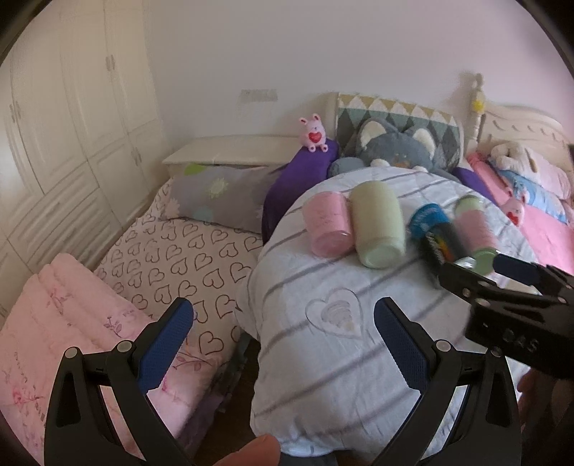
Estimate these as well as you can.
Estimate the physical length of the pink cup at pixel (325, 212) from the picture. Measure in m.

Around 0.088 m, longest side.

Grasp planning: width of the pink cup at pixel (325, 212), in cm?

Probably around 5.9 cm.

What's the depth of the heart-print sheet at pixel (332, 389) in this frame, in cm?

About 17.5 cm.

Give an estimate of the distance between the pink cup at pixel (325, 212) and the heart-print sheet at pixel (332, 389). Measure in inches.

~8.2 in

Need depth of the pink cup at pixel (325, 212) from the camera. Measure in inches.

Looks like 11.0 in.

